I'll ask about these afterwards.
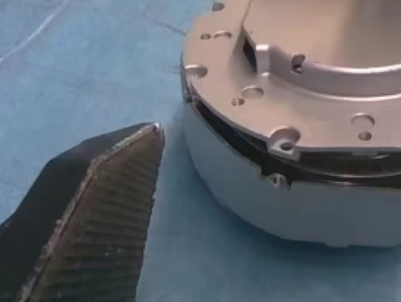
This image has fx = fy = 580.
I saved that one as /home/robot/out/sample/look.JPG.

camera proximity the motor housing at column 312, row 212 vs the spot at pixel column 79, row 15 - The motor housing at column 312, row 212
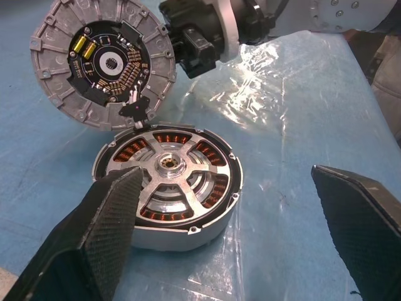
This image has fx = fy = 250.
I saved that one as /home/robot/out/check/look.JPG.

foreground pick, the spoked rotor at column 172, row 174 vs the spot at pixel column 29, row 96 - The spoked rotor at column 172, row 174
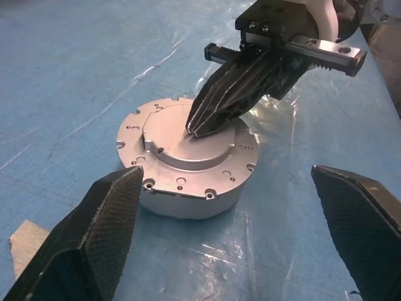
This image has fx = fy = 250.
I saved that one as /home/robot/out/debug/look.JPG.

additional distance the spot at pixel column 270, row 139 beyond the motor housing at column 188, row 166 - 0.092 meters
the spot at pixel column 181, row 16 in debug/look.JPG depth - 0.405 meters
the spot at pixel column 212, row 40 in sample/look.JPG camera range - 0.154 meters
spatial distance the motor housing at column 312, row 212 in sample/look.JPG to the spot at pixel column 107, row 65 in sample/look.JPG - 0.099 meters
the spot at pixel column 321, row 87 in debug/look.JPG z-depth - 0.309 meters
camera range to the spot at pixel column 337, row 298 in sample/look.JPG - 0.154 meters
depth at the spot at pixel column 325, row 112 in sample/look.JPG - 0.126 meters
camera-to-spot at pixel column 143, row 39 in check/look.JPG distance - 0.169 meters
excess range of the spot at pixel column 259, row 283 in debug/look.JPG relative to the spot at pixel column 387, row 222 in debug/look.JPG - 0.081 meters
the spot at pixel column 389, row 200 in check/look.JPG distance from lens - 0.066 meters
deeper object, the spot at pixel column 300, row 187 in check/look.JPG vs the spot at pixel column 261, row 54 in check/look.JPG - The spot at pixel column 261, row 54 in check/look.JPG
